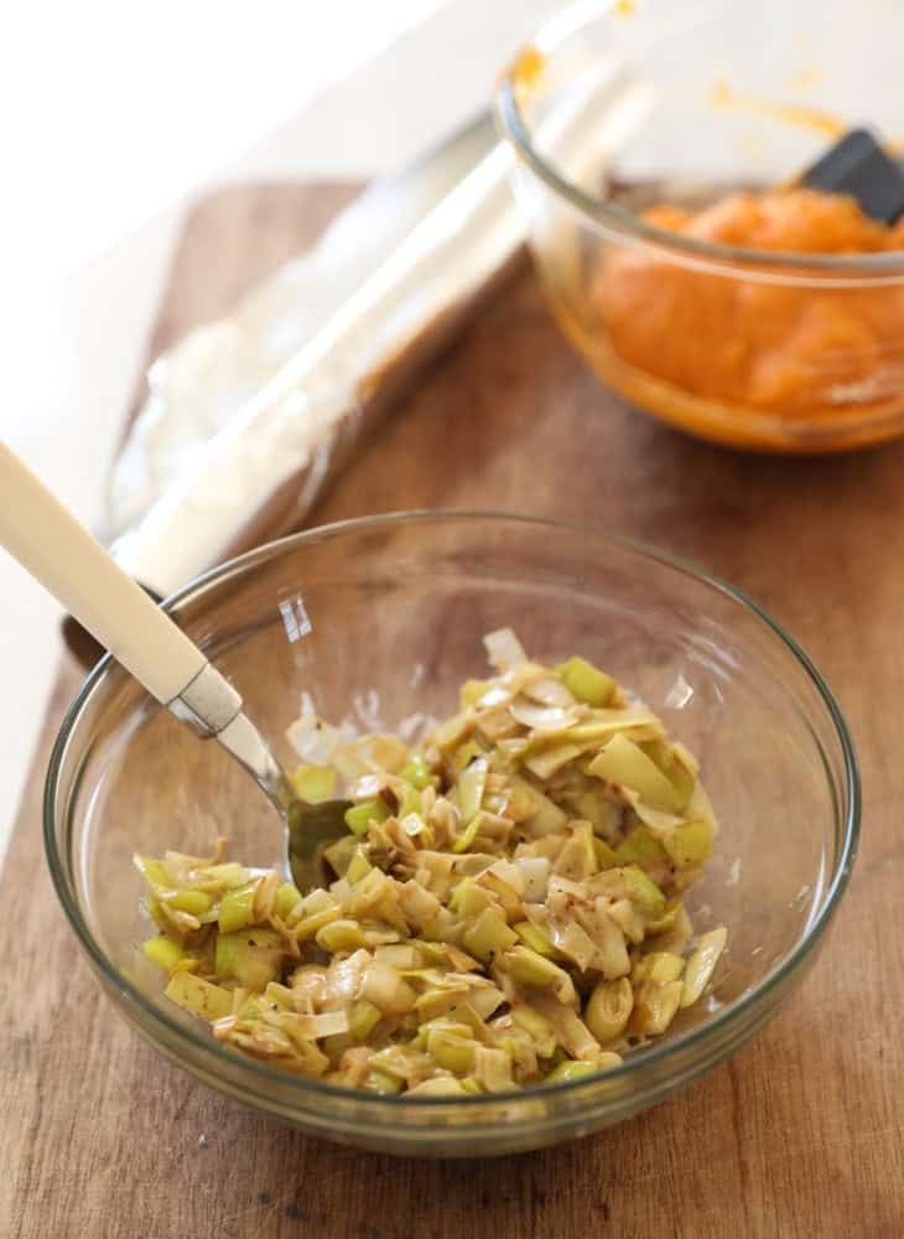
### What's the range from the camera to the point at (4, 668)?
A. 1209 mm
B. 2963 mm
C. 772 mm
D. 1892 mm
C. 772 mm

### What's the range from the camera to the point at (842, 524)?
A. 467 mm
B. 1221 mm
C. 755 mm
C. 755 mm

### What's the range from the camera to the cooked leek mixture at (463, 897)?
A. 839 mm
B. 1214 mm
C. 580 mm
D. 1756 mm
C. 580 mm

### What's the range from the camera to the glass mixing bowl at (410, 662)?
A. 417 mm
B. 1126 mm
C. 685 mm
C. 685 mm

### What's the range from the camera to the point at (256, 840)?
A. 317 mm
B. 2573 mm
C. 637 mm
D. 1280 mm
C. 637 mm

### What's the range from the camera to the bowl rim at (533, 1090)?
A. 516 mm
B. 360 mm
A. 516 mm

